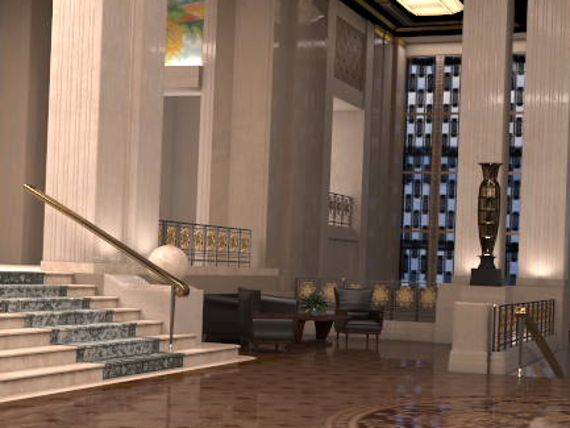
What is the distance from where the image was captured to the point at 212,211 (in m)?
20.4

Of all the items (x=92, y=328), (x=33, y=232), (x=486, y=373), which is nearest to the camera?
(x=92, y=328)

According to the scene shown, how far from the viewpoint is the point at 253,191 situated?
19380mm

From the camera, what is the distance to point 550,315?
697 inches

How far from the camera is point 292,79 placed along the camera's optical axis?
20.0 metres

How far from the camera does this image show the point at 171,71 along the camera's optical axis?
20701 millimetres

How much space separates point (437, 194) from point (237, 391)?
16679mm

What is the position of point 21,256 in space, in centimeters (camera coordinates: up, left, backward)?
(-77, 478, -2088)

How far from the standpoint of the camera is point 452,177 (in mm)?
26422

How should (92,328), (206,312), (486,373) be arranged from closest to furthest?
1. (92,328)
2. (486,373)
3. (206,312)

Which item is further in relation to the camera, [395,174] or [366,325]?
[395,174]

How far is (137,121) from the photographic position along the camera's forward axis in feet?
48.9

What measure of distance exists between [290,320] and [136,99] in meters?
3.48

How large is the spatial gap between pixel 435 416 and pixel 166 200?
64.8ft

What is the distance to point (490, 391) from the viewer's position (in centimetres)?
1135

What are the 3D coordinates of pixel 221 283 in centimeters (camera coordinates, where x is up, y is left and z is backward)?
(-105, 95, -1740)

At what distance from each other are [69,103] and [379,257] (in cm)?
1279

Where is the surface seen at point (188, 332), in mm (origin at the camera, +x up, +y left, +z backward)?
(-1420, 1152, -13818)

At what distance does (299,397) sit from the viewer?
10.2m

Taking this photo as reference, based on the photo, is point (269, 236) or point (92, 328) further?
point (269, 236)

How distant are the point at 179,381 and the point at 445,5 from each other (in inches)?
540

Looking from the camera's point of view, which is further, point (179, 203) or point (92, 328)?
point (179, 203)

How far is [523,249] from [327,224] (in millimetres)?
4827
